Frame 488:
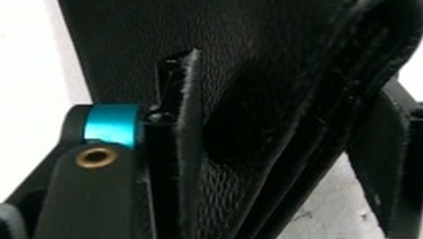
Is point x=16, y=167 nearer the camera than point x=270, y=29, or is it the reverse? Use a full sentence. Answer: Comparing how far point x=16, y=167 and point x=270, y=29 are from the camera, the nearer is point x=270, y=29.
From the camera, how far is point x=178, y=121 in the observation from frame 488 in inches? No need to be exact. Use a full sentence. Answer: In camera coordinates, point x=178, y=121 in the observation from frame 488 has a depth of 3 inches.
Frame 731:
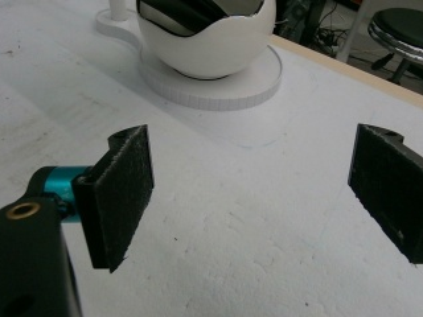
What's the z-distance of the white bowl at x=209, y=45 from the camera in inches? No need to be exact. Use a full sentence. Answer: The estimated depth of the white bowl at x=209, y=45 from the camera is 10 inches.
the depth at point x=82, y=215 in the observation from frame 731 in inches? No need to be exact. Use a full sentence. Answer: The z-distance from the camera to point x=82, y=215 in the observation from frame 731 is 3 inches.
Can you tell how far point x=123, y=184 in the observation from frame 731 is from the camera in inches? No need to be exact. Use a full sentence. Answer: The picture puts point x=123, y=184 in the observation from frame 731 at a depth of 3 inches.
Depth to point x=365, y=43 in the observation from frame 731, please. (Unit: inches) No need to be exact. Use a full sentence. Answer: Point x=365, y=43 in the observation from frame 731 is at a depth of 75 inches.
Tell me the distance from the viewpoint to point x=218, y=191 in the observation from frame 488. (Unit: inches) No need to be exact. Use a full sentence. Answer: The camera sees point x=218, y=191 in the observation from frame 488 at a depth of 4 inches.
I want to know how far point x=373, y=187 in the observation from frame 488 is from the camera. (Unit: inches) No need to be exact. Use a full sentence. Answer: The estimated depth of point x=373, y=187 in the observation from frame 488 from the camera is 4 inches.
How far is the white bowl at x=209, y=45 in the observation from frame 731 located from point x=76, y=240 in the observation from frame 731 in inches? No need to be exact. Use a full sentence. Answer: Taking depth into account, the white bowl at x=209, y=45 in the observation from frame 731 and point x=76, y=240 in the observation from frame 731 are 7 inches apart.
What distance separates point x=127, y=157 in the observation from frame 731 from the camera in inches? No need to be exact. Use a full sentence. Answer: The distance between the lens and point x=127, y=157 in the observation from frame 731 is 4 inches.
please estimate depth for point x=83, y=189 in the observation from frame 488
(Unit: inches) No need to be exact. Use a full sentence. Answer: Point x=83, y=189 in the observation from frame 488 lies at roughly 3 inches from the camera.
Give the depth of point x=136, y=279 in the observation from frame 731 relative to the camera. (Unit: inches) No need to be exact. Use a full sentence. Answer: The camera depth at point x=136, y=279 in the observation from frame 731 is 7 inches.
